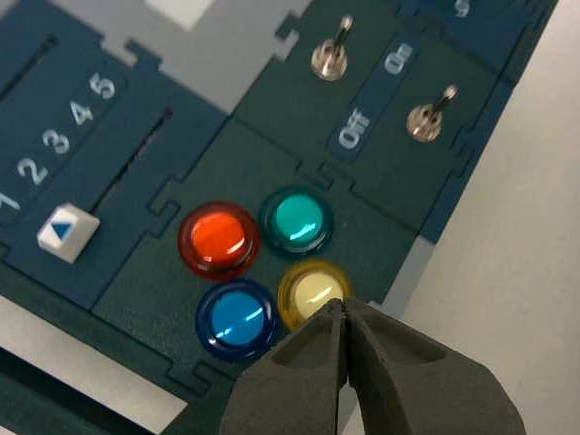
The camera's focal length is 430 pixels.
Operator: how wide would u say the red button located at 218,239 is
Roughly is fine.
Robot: Around 3 centimeters.
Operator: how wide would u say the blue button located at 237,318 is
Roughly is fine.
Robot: Around 3 centimeters.
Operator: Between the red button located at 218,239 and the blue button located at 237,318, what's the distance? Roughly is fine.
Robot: Around 3 centimeters.
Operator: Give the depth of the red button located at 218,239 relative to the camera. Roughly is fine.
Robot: Around 17 centimeters.
